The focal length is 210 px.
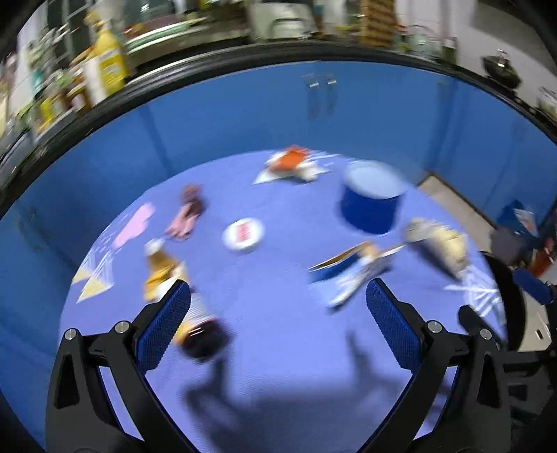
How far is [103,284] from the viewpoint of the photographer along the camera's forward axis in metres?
0.205

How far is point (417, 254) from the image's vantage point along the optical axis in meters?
0.204

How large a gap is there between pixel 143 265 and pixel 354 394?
0.859 feet

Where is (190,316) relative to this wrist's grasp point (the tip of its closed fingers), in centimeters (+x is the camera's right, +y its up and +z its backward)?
(-6.5, -3.4, -1.0)

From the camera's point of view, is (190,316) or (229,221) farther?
(229,221)

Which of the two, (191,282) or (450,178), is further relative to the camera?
(450,178)

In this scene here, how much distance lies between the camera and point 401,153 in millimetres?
793

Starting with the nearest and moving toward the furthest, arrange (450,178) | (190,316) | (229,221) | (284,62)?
(190,316) → (229,221) → (284,62) → (450,178)

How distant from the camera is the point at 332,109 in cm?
48.3

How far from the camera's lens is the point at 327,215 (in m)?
0.256

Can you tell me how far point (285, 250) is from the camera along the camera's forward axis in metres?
0.227

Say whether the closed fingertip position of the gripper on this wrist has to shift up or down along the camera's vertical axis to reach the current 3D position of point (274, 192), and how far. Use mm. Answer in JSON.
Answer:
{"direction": "up", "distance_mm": 79}

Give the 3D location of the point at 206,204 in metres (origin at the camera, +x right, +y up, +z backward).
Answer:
(-0.099, 0.028, -0.288)

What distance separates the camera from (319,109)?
18.23 inches

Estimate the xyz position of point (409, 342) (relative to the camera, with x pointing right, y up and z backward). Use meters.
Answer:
(0.050, -0.045, -0.061)

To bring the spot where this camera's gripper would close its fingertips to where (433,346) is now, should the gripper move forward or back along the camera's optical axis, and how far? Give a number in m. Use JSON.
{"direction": "back", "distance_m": 0.079}

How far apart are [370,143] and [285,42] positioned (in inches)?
17.16

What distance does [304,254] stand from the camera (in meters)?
0.221

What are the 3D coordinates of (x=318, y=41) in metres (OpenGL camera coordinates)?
(0.102, 0.453, -0.383)

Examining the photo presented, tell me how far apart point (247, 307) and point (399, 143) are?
867mm

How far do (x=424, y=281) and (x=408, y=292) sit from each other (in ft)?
0.087

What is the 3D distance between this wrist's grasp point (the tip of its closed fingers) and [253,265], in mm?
90

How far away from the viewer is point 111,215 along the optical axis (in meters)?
0.359

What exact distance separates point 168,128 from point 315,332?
0.392 meters

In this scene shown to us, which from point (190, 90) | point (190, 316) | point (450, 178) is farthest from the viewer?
point (450, 178)

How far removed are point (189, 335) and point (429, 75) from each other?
1.043 m

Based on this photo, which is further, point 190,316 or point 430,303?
point 430,303
